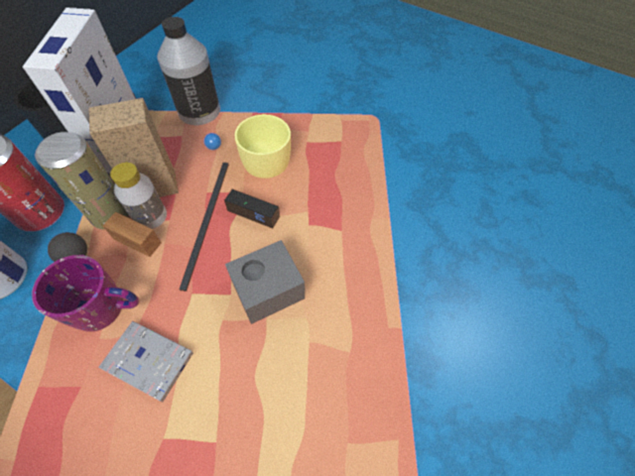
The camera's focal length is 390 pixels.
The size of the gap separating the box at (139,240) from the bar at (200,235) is 4.5 cm.
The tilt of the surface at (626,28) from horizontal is 90°.
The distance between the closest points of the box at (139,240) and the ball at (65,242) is 2.8 cm.
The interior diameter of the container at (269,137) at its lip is 7.3 cm.
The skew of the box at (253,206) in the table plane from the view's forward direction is 68°.
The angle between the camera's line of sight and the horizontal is 59°.
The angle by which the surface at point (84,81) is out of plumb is 0°.
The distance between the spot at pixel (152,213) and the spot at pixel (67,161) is 11.7 cm.
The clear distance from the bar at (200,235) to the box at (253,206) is 1.9 cm.
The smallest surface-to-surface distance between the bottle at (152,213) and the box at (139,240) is 0.6 cm.
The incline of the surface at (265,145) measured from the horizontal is 2°.
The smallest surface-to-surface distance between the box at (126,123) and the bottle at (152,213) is 0.6 cm.
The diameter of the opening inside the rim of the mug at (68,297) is 6.5 cm.
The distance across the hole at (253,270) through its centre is 2.7 cm.
